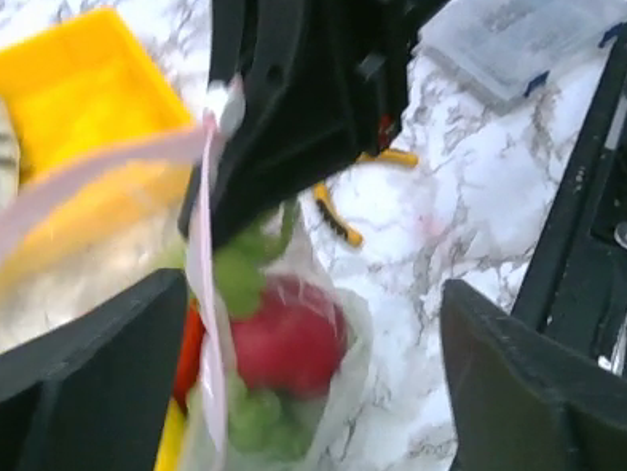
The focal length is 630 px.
farther from viewpoint the spot at x=64, y=291 vs the spot at x=431, y=45 - The spot at x=431, y=45
farther from viewpoint the spot at x=434, y=363 vs the spot at x=295, y=58 - The spot at x=434, y=363
camera depth of the spot at x=429, y=385 - 50.7 cm
dist the spot at x=55, y=324 to the spot at x=434, y=363 - 32.9 cm
the spot at x=136, y=261 range from camera - 58.2 cm
the spot at x=429, y=385 → the spot at x=136, y=261 length - 28.6 cm
